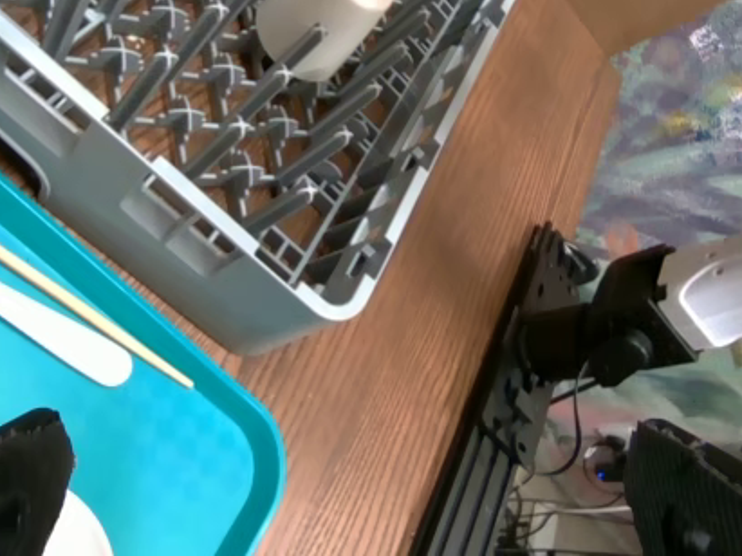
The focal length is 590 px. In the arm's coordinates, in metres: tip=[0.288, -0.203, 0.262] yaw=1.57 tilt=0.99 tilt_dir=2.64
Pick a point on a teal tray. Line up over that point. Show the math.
Teal tray: pixel (177, 481)
Spot straight below the gripper: (35, 447)
Error right in the picture: about 0.078 m
Error up in the picture: about -0.017 m
Picture right, in the arm's axes = (cos(yaw), sin(yaw)) = (cos(1.57), sin(1.57)) = (0.001, 1.000)
Picture up, in the arm's axes = (-sin(yaw), cos(yaw)) = (-1.000, 0.001)
Move = error right * picture right + error up * picture up = 0.078 * (0.001, 1.000) + (-0.017) * (-1.000, 0.001) = (0.017, 0.078) m
Goal = tip + move = (0.288, -0.203) + (0.017, 0.078) = (0.305, -0.125) m
Distance to move = sqrt(0.017^2 + 0.078^2) = 0.080 m
Lined up before the move (within 0.02 m)? 0.080 >= 0.02, so no
